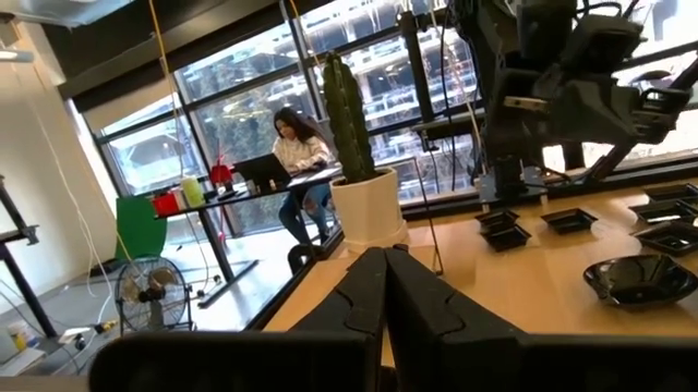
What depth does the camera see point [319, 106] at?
About 328.6 cm
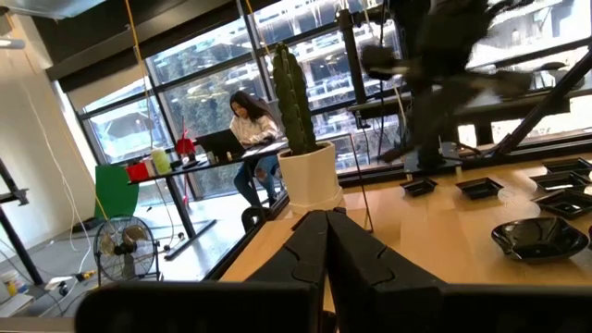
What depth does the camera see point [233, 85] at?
About 347.9 cm
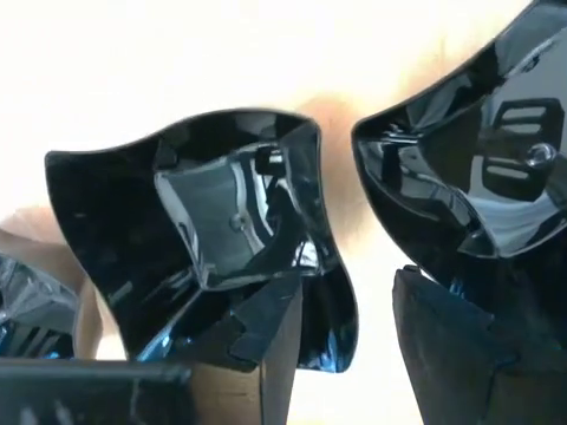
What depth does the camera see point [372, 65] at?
About 12.4 cm
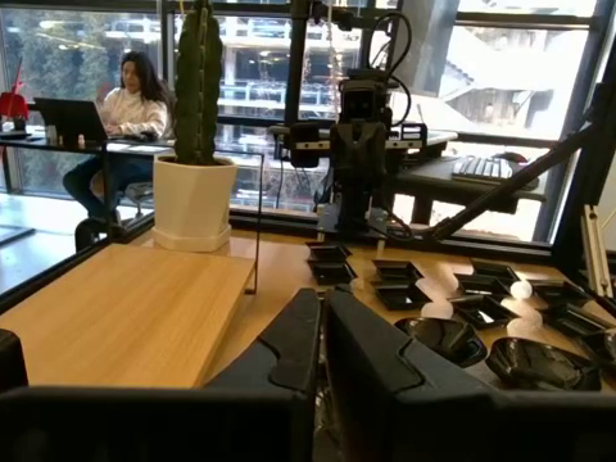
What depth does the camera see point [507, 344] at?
About 45.0 cm
